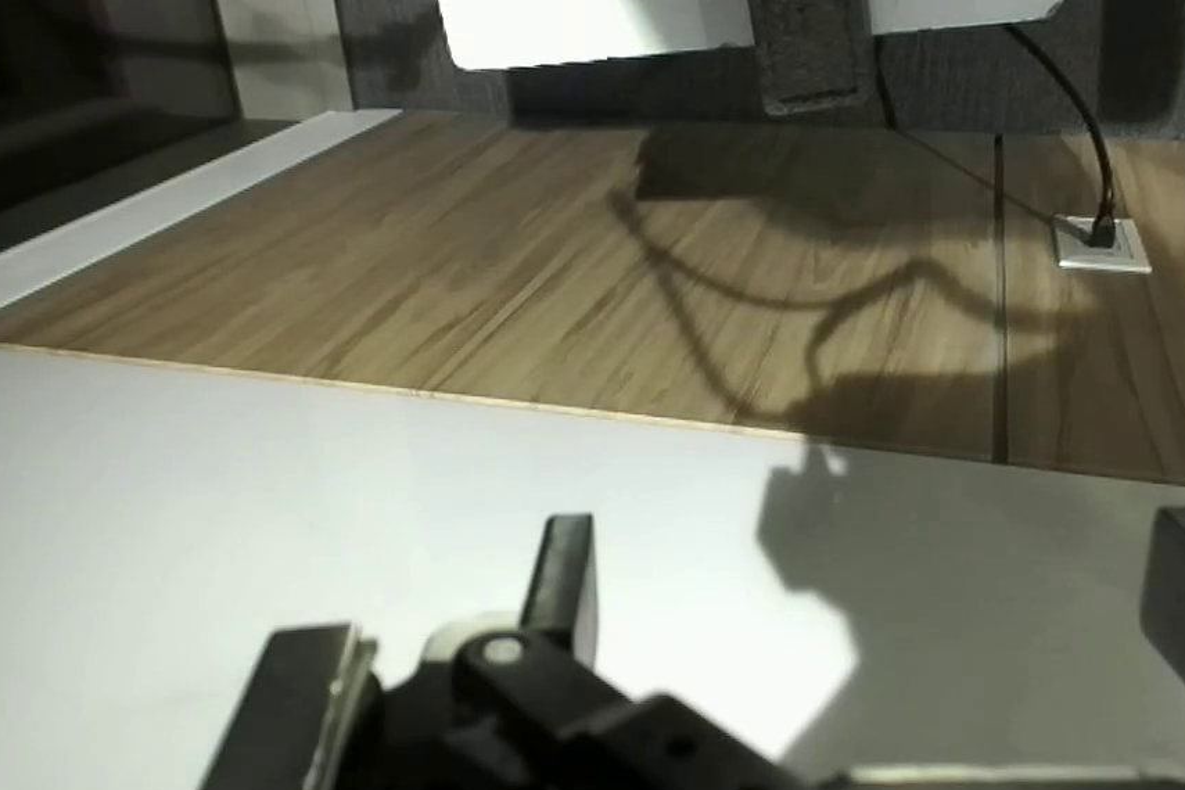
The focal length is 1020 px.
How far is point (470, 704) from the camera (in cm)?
10.9
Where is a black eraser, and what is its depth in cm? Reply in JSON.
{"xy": [800, 28], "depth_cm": 44.2}
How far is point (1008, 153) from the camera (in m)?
1.294
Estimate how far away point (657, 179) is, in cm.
124.5
